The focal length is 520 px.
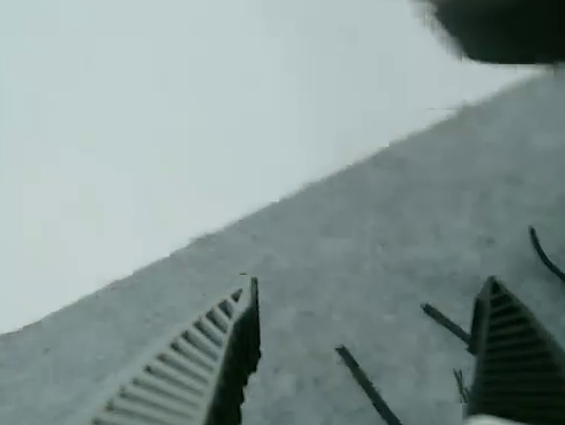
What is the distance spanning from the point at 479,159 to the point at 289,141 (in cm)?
17.6

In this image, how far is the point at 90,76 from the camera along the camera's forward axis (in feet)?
1.34

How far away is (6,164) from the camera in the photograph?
15.97 inches

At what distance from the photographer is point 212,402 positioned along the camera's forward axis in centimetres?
8.6

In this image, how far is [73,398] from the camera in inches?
14.42

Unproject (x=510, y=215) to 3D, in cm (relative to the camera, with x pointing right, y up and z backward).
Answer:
(16.6, -0.3, -36.6)

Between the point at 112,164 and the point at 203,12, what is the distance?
0.478ft

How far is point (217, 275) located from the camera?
43.5 centimetres

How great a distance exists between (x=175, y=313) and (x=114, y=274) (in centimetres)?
9.0

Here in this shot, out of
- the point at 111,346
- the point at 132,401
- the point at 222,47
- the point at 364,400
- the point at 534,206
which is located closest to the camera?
the point at 132,401

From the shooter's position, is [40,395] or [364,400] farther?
[40,395]

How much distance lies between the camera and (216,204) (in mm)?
486

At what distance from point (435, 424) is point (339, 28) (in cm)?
35.9

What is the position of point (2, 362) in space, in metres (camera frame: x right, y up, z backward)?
(-0.226, -0.121, -0.436)

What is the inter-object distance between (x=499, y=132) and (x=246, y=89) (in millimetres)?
241

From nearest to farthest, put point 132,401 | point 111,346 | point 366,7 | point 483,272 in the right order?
point 132,401
point 483,272
point 111,346
point 366,7

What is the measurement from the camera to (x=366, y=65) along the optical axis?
0.50 m

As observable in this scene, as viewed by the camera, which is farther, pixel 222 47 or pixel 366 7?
pixel 366 7

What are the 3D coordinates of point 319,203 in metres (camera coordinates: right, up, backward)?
(0.035, 0.009, -0.483)

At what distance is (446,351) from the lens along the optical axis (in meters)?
0.28

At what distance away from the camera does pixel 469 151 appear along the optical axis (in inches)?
18.39

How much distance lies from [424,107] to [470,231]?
22.4 centimetres

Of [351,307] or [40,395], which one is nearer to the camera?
[351,307]
